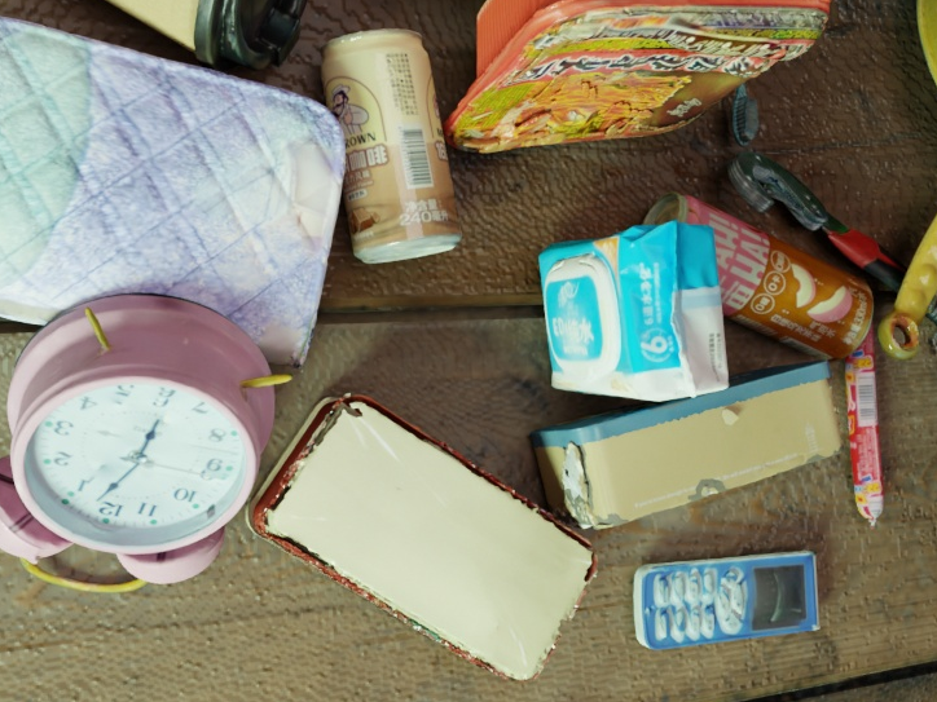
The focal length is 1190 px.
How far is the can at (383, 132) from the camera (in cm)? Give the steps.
Edges: (368, 31), (411, 259)
Real size ≈ 12.5 cm
Apparent size = √((411 - 368)² + (259 - 31)²) = 232 px
Distance from the camera = focal length × real size / apparent size = 1190 × 12.5 / 232 = 64.1 cm
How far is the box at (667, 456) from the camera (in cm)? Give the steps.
Edges: (544, 487), (835, 408)
Real size ≈ 17.4 cm
Apparent size = √((835 - 544)² + (487 - 408)²) = 302 px
Distance from the camera = focal length × real size / apparent size = 1190 × 17.4 / 302 = 68.6 cm
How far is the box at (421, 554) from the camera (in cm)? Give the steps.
Edges: (286, 450), (570, 619)
Real size ≈ 17.2 cm
Apparent size = √((570 - 286)² + (619 - 450)²) = 330 px
Distance from the camera = focal length × real size / apparent size = 1190 × 17.2 / 330 = 62.0 cm
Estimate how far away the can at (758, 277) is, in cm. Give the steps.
Edges: (643, 220), (870, 332)
Real size ≈ 15.5 cm
Apparent size = √((870 - 643)² + (332 - 220)²) = 253 px
Distance from the camera = focal length × real size / apparent size = 1190 × 15.5 / 253 = 72.9 cm
